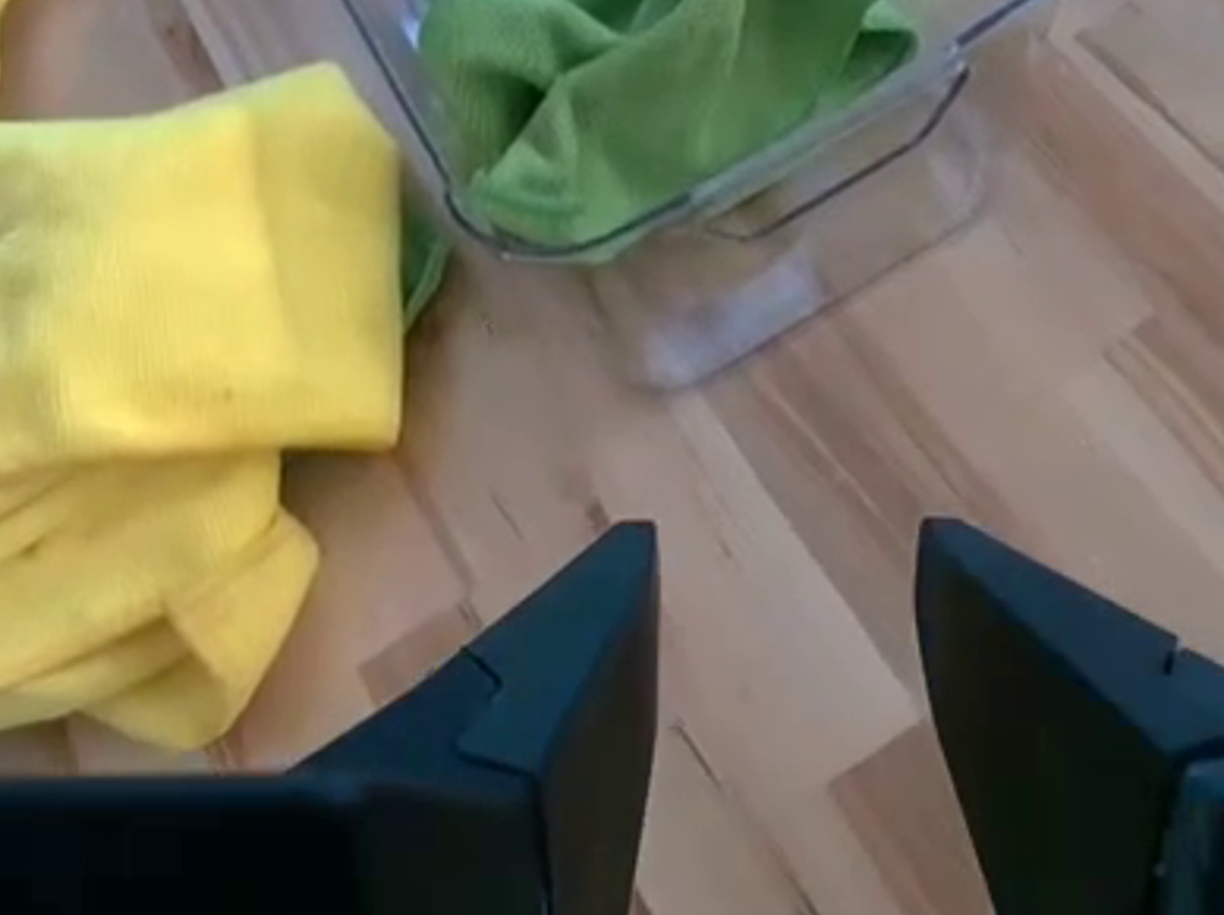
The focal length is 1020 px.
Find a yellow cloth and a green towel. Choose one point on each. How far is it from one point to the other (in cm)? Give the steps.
Yellow cloth: pixel (95, 573), depth: about 28.6 cm
Green towel: pixel (662, 20), depth: about 28.9 cm
Offset in the image plane: about 22.4 cm
Depth offset = 28.9 - 28.6 = 0.3 cm
Total distance = sqrt(offset in the image plane^2 + depth offset^2) = sqrt(22.4^2 + 0.3^2) = 22.4 cm
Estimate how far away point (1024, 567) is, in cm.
9.3
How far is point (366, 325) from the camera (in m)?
0.323
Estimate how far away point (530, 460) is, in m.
0.324
